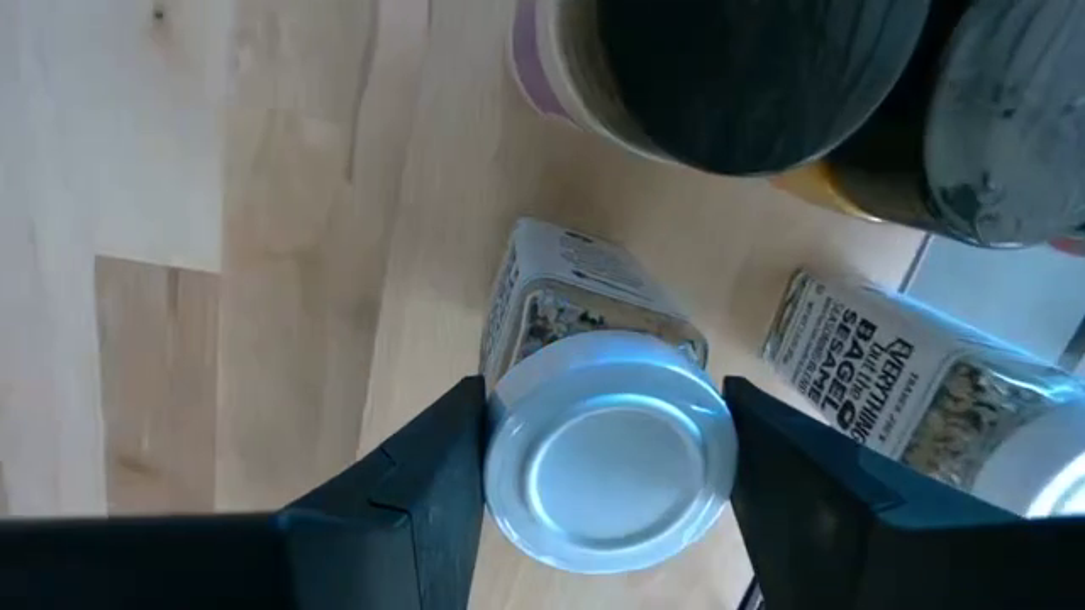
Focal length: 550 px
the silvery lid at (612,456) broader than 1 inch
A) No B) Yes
B) Yes
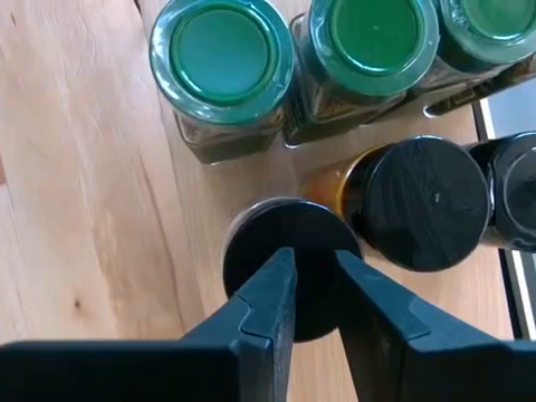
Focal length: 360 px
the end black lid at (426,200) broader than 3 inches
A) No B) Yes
A) No
